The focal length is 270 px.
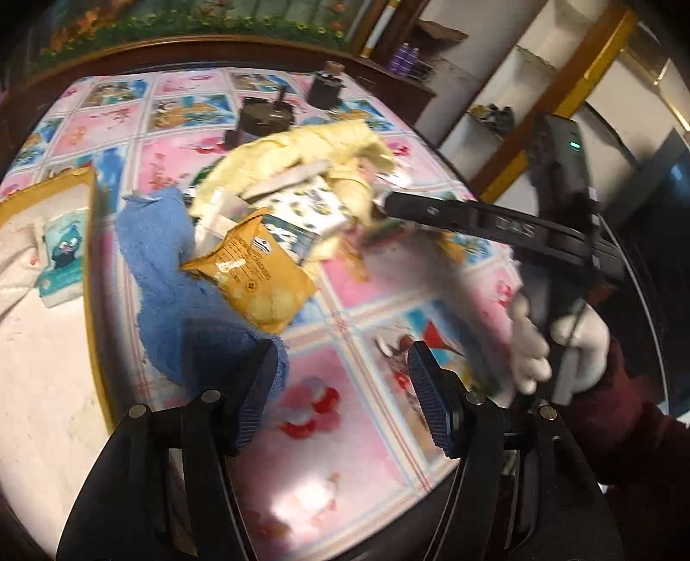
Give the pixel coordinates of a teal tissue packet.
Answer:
[61, 259]

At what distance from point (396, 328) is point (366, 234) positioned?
0.10 meters

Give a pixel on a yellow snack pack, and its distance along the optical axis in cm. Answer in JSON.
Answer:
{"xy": [255, 276], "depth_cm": 14.0}

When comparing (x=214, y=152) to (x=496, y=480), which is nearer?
(x=496, y=480)

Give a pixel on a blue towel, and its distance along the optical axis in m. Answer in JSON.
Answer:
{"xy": [173, 294], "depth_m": 0.122}

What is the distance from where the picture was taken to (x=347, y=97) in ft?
1.56

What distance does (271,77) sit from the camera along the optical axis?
44.3cm

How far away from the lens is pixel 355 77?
45.98 inches

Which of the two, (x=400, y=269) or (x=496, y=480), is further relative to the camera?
(x=400, y=269)

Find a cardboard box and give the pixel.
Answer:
[93,242]

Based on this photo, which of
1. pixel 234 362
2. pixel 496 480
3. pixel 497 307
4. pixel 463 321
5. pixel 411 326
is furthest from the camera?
pixel 497 307

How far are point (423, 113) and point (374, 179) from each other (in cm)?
165.6

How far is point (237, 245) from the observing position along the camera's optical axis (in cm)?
13.4

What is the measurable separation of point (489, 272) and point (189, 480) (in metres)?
0.38

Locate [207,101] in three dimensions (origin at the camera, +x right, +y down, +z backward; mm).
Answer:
(-214, -288, -310)

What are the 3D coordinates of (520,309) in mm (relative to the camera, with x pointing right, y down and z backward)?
(125, 19, -155)

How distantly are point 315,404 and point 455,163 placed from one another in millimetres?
1582

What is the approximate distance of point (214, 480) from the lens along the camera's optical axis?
0.138 feet

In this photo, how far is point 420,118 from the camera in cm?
151.6

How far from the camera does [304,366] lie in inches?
6.89

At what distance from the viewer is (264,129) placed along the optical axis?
22.6 centimetres
